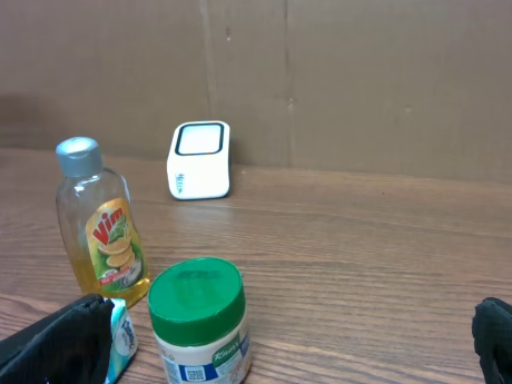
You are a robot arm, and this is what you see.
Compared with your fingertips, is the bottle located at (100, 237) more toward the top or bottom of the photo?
top

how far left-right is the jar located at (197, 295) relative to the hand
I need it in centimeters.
7.2 to the left

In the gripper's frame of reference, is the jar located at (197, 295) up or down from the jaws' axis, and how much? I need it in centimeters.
10.2 down

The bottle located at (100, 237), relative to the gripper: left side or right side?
left

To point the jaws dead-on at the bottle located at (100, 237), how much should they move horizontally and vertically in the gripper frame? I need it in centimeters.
17.4 to the left, 10.0 down

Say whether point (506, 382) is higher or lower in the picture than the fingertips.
lower

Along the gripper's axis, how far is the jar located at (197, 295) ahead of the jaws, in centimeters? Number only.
12.0

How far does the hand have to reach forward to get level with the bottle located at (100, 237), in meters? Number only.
0.188

